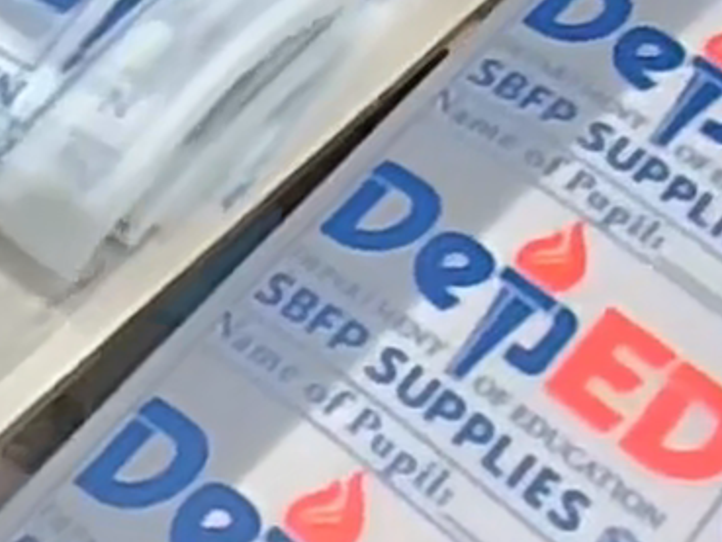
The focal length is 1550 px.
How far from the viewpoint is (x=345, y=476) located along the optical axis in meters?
0.399

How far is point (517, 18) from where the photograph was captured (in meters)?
0.483

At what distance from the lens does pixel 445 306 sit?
0.427 meters

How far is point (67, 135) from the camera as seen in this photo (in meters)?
0.412

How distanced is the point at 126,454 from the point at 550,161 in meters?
0.150

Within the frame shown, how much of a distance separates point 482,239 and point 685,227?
58mm

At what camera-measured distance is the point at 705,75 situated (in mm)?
475

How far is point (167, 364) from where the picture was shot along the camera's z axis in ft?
1.368

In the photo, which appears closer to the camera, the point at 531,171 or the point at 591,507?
the point at 591,507

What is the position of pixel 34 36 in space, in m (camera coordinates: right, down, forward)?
(-0.090, -0.065, 0.419)

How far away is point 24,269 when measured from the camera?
408 mm

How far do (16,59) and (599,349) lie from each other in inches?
6.95

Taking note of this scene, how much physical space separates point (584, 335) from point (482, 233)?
0.129 ft

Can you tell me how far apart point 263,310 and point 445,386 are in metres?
0.053

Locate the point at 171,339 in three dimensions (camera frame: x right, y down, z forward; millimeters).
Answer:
(-52, 19, 421)

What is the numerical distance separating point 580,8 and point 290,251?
12.7 cm

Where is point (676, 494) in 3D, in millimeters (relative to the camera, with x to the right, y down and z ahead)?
(79, 56, 408)

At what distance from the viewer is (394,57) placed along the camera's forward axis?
1.539 feet

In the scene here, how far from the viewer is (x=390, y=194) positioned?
0.446 metres
